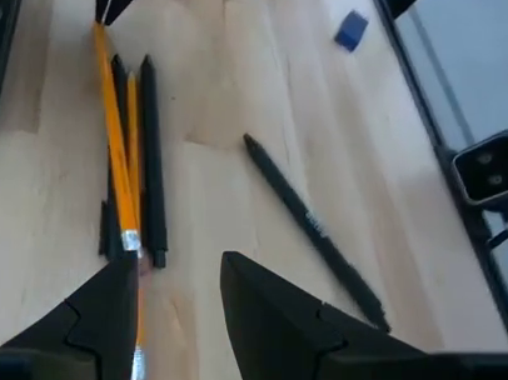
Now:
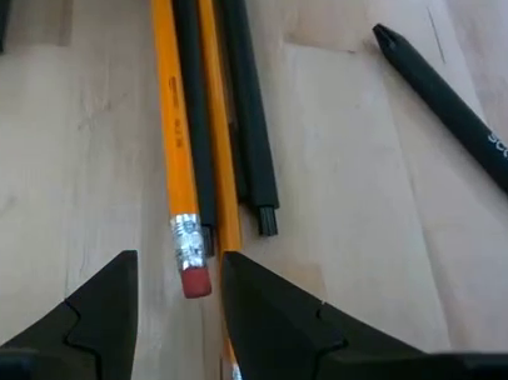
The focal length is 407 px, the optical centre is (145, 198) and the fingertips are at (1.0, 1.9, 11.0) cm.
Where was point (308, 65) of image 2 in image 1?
[198, 156]
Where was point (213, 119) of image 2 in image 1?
[134, 182]
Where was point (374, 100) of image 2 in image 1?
[240, 183]
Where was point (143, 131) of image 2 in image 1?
[82, 195]
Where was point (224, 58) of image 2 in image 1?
[141, 148]
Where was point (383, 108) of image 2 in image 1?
[245, 189]
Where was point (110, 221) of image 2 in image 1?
[58, 255]
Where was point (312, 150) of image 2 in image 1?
[194, 213]
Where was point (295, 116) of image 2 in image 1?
[186, 190]
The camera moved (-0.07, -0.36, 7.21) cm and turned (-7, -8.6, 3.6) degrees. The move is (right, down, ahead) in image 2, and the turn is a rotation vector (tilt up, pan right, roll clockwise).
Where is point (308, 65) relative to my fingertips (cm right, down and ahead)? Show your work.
Same point in image 1: (198, 156)
Lens distortion: small
With the camera's turn undone = (198, 156) rotated by (7, 8.6, -3.6) degrees = (259, 97)
Disparity in x = 259 - 308 = -49 px
Pixels from centre = 259 - 145 = 114 px
Depth = (focal length * move right - pixels from centre * move ahead) / disparity = (407 * (-0.07) - 114 * 7.21) / (-49) = (-28.49 - 821.94) / (-49) = -850.43 / (-49) = 17.4 cm
Right of the camera = (x - centre x) * depth / focal length = (308 - 145) * 17.4 / 407 = 7.0 cm
Down from the camera = (y - centre y) * depth / focal length = (65 - 198) * 17.4 / 407 = -5.7 cm
Offset = (right, down, depth) - fingertips = (7.0, -5.7, 17.4) - (1.0, 1.9, 11.0) = (6.0, -7.6, 6.4) cm
Between the fingers? no
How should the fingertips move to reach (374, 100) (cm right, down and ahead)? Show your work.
Same point in image 1: (240, 183)
Lens distortion: small
With the camera's turn undone = (240, 183) rotated by (7, 8.6, -3.6) degrees = (306, 122)
Disparity in x = 306 - 374 = -68 px
Pixels from centre = 306 - 145 = 161 px
Depth = (focal length * move right - pixels from centre * move ahead) / disparity = (407 * (-0.07) - 161 * 7.21) / (-68) = (-28.49 - 1160.81) / (-68) = -1189.3 / (-68) = 17.5 cm
Right of the camera ≈ 10.0 cm
Down from the camera ≈ -4.2 cm
Offset = (right, down, depth) - fingertips = (10.0, -4.2, 17.5) - (1.0, 1.9, 11.0) = (9.0, -6.1, 6.5) cm
Between the fingers? no
